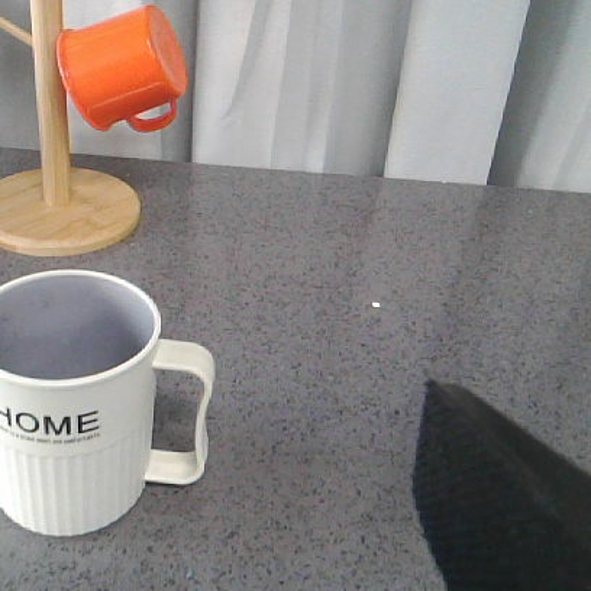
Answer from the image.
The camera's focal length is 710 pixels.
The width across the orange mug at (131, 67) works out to 0.089 metres.
